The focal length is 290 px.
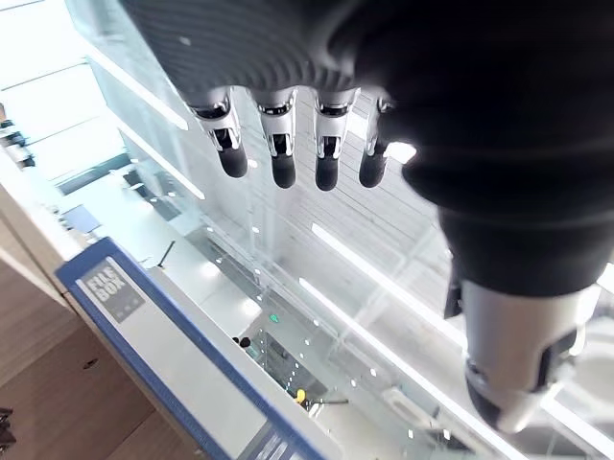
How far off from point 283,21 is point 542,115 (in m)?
0.044

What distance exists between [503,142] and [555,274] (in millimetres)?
33

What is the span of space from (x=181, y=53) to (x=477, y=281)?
87 millimetres

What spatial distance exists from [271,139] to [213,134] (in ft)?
0.096

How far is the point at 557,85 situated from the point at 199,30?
62 millimetres

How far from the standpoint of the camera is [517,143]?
0.043 metres

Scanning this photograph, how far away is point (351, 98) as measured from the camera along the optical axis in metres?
0.105

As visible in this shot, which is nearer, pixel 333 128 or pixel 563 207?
pixel 563 207

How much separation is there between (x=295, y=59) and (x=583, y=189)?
0.056 m

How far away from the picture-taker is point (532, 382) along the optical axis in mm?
99

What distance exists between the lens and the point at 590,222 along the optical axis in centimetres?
5.0

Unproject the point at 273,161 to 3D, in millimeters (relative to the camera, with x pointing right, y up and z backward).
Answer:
(-24, 46, -171)

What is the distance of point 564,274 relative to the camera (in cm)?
5.8

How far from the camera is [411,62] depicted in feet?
0.156

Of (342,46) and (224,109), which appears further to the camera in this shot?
(224,109)

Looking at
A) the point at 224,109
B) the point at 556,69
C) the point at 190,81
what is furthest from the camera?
the point at 224,109

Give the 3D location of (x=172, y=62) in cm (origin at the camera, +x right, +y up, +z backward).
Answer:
(-3.4, 4.2, -6.9)

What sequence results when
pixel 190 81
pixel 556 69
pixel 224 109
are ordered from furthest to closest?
pixel 224 109 > pixel 190 81 > pixel 556 69

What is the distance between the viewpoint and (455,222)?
0.210ft

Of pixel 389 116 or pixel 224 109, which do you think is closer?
pixel 389 116

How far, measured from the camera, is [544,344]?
0.271ft

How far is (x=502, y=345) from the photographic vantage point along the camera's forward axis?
0.290 feet

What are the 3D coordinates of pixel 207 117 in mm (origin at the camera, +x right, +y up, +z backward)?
(-42, 48, -115)
